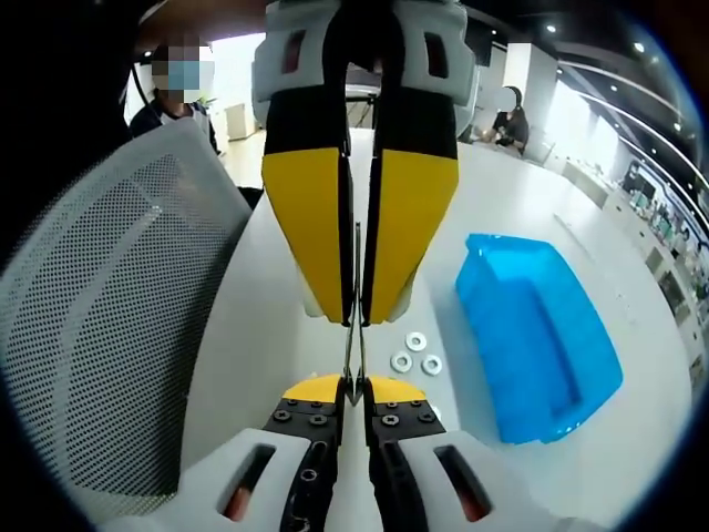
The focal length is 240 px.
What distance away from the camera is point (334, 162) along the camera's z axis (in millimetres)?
52

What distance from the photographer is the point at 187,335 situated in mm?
168

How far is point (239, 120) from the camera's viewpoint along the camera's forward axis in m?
2.870

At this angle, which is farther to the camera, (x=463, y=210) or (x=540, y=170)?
(x=540, y=170)

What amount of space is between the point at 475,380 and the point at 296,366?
5.08 inches

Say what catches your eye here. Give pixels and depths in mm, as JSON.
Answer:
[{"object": "container", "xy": [537, 333], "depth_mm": 167}]

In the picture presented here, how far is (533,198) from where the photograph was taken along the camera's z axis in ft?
1.326

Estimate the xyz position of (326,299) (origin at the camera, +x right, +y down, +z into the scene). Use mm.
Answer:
(-8, 8, 61)

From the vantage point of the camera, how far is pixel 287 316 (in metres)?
0.175

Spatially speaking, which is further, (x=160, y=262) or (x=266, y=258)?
(x=266, y=258)

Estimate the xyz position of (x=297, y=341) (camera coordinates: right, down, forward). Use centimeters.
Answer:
(-4.3, 5.1, 16.1)

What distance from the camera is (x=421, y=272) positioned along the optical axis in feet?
0.716

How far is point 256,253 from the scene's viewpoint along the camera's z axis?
225 mm

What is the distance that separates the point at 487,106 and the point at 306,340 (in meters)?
3.735

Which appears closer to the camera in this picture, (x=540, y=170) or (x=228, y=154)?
(x=540, y=170)

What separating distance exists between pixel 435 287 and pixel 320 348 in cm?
11.5

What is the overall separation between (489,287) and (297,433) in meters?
0.150

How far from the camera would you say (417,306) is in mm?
189
